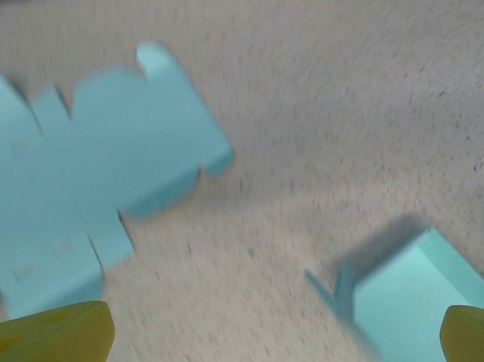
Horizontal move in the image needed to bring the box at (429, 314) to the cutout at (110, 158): left.
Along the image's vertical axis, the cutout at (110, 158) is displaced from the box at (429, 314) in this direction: up.
